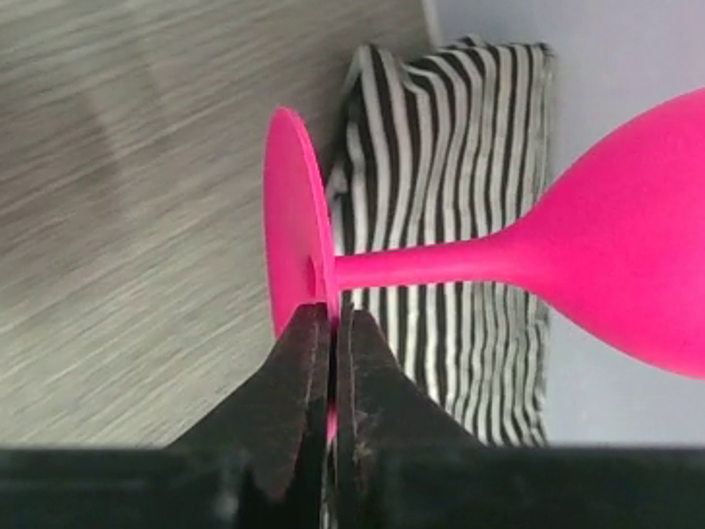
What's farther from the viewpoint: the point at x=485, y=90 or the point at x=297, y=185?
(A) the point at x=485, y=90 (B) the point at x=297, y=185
A
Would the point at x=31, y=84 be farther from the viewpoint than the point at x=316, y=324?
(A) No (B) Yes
B
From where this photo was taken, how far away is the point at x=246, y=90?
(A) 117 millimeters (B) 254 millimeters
B
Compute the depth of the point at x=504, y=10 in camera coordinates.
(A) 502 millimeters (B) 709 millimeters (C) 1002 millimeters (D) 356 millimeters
D
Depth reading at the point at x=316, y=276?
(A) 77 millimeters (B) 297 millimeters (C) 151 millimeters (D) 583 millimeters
C
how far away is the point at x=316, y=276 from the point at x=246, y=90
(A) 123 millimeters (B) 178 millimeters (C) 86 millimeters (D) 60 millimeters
A
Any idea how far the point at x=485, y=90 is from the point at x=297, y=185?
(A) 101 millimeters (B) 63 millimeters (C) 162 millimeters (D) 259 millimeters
C
